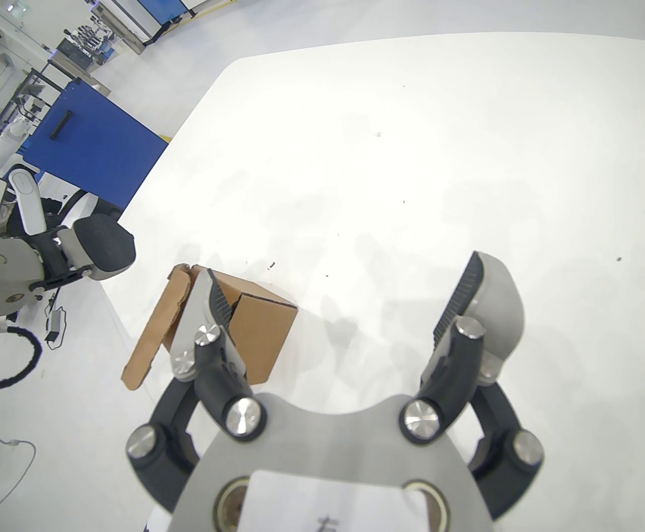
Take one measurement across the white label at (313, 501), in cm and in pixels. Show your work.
Physical span: about 3.5 cm
Endpoints: (244, 501), (425, 501)
Apparent span = 425 - 244 = 181 px
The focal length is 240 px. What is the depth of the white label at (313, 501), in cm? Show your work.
Distance = focal length * physical span / apparent span = 240 * 3.5 / 181 = 4.6 cm
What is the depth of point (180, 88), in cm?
265.2
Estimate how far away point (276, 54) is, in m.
0.491
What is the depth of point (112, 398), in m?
1.424
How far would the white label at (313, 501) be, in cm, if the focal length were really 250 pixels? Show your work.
Distance = focal length * physical span / apparent span = 250 * 3.5 / 181 = 4.8 cm
